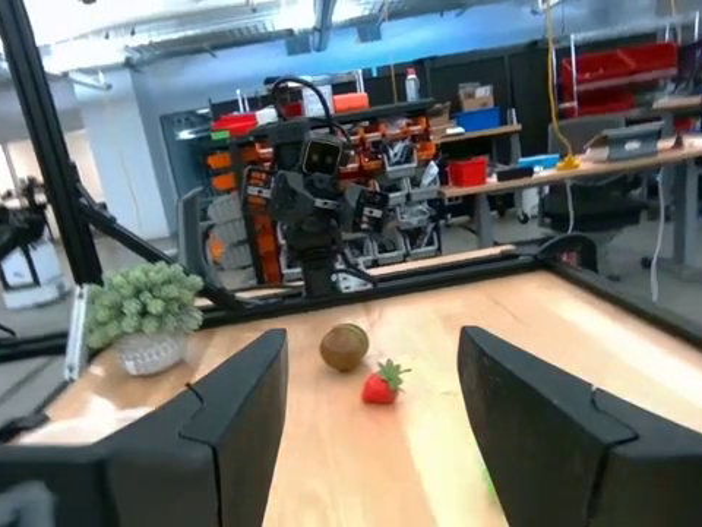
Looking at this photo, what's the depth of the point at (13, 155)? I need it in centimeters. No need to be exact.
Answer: 457
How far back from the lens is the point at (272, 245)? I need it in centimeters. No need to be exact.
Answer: 279
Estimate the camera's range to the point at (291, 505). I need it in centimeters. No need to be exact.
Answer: 36
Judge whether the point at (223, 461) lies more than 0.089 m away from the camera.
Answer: no
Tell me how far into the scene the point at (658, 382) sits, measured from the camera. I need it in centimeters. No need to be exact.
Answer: 44
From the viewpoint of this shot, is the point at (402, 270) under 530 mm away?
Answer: no
